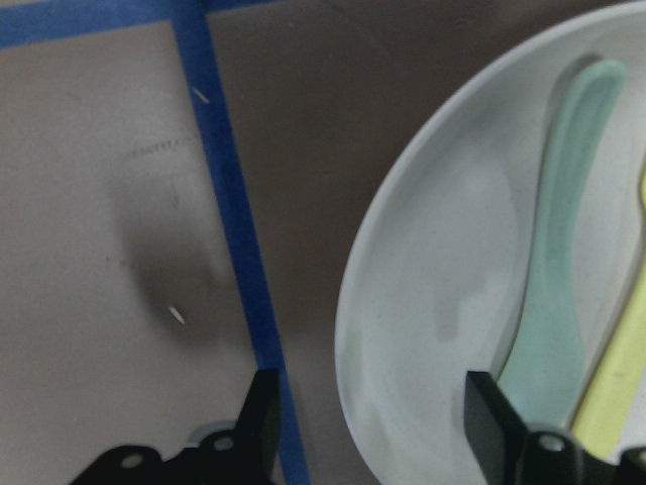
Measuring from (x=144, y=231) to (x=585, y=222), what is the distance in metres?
0.163

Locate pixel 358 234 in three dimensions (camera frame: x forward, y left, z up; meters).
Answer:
(0.170, -0.010, 0.002)

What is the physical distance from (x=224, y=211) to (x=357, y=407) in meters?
0.096

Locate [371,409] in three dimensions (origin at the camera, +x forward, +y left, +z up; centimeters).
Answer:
(19.7, -1.7, -7.0)

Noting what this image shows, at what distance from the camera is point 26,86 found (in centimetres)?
13.9

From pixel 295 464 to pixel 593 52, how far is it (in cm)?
19.9

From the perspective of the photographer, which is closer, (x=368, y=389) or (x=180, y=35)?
(x=180, y=35)

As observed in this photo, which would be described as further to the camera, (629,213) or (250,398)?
(629,213)

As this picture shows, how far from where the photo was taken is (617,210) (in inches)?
7.12

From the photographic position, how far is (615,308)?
0.643 ft

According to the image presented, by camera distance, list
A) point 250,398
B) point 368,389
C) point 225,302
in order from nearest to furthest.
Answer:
point 250,398, point 225,302, point 368,389

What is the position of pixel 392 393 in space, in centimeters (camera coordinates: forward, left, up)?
(20.1, -2.6, -6.5)

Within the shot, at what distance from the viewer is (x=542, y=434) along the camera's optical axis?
0.108 meters

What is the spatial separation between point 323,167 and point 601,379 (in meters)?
0.147

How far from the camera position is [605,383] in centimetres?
19.7

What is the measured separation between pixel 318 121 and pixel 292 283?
6.0 cm

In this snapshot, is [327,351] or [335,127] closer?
[335,127]

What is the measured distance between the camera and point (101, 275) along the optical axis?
16.3 cm

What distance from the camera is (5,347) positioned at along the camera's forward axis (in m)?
0.165

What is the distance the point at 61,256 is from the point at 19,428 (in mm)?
74

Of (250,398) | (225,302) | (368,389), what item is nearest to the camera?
(250,398)

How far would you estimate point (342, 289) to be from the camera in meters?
0.174

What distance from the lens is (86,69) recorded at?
14.0 centimetres
